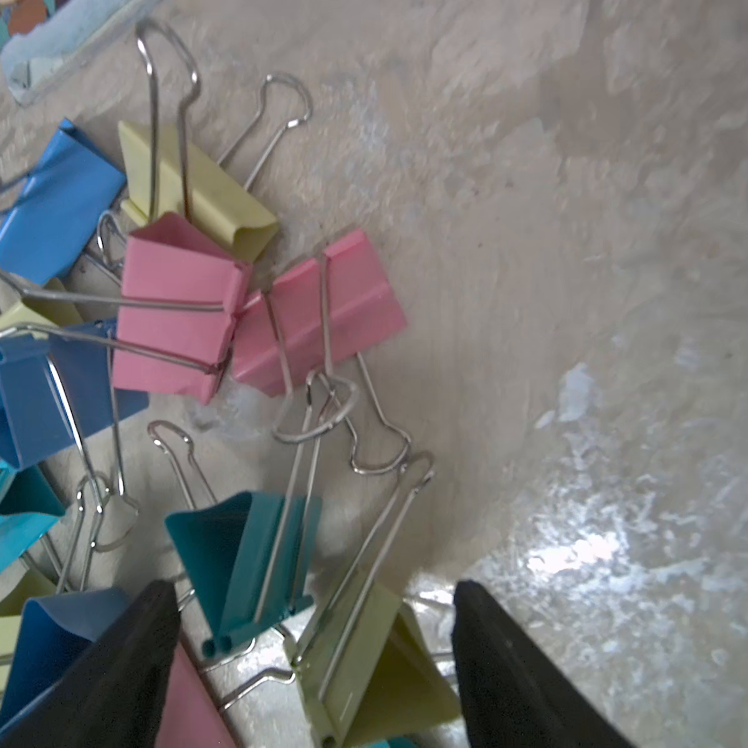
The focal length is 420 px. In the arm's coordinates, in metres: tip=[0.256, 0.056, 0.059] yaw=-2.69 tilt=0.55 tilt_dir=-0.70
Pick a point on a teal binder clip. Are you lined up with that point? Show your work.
Teal binder clip: at (244, 567)
Where the gripper would land: (351, 536)
Offset right in the image ~ -0.018 m
Offset up in the image ~ 0.006 m, after correcting for the viewing angle (in raw pixels, the point is below the landing spot)
Image right, in the arm's axes = (cos(yaw), sin(yaw)) = (cos(-2.69), sin(-2.69)) = (-0.900, -0.436)
Image up, in the arm's axes = (-sin(yaw), cos(yaw)) = (0.436, -0.900)
Move = offset right * image right + offset up * image up = -0.018 * (-0.900, -0.436) + 0.006 * (0.436, -0.900) = (0.019, 0.002) m
New position = tip + move = (0.256, 0.056) + (0.019, 0.002) = (0.275, 0.058) m
Distance to move = sqrt(0.019**2 + 0.002**2) = 0.019 m
Lined up (within 0.02 m)? 0.019 < 0.02, so yes
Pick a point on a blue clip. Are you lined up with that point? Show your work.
Blue clip: at (73, 185)
Where the gripper would land: (351, 536)
Offset right in the image ~ -0.097 m
Offset up in the image ~ 0.112 m
Image right, in the arm's axes = (cos(yaw), sin(yaw)) = (cos(-2.69), sin(-2.69)) = (-0.900, -0.436)
Image up, in the arm's axes = (-sin(yaw), cos(yaw)) = (0.436, -0.900)
Move = offset right * image right + offset up * image up = -0.097 * (-0.900, -0.436) + 0.112 * (0.436, -0.900) = (0.136, -0.059) m
New position = tip + move = (0.256, 0.056) + (0.136, -0.059) = (0.392, -0.003) m
Distance to move = sqrt(0.136**2 + (-0.059)**2) = 0.148 m
Lined up (within 0.02 m)? 0.148 >= 0.02, so no
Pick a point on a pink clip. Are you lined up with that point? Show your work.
Pink clip: at (364, 307)
Where the gripper would land: (351, 536)
Offset right in the image ~ 0.007 m
Offset up in the image ~ 0.068 m
Image right, in the arm's axes = (cos(yaw), sin(yaw)) = (cos(-2.69), sin(-2.69)) = (-0.900, -0.436)
Image up, in the arm's axes = (-sin(yaw), cos(yaw)) = (0.436, -0.900)
Move = offset right * image right + offset up * image up = 0.007 * (-0.900, -0.436) + 0.068 * (0.436, -0.900) = (0.023, -0.064) m
New position = tip + move = (0.256, 0.056) + (0.023, -0.064) = (0.279, -0.008) m
Distance to move = sqrt(0.023**2 + (-0.064)**2) = 0.068 m
Lined up (within 0.02 m)? 0.068 >= 0.02, so no
